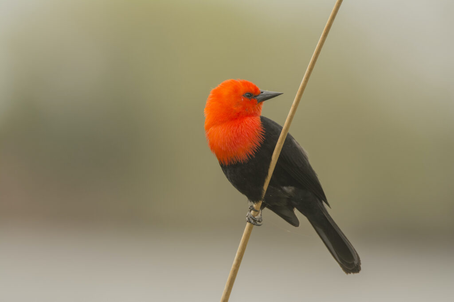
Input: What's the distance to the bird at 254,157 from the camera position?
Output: About 46.0 cm.
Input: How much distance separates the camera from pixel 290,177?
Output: Pixel 290,177 sits about 48.5 cm away.
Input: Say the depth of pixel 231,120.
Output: It's about 43.8 cm away.
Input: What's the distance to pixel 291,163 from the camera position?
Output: That's 47.6 cm.
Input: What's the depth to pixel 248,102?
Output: I'd estimate 42.9 cm.
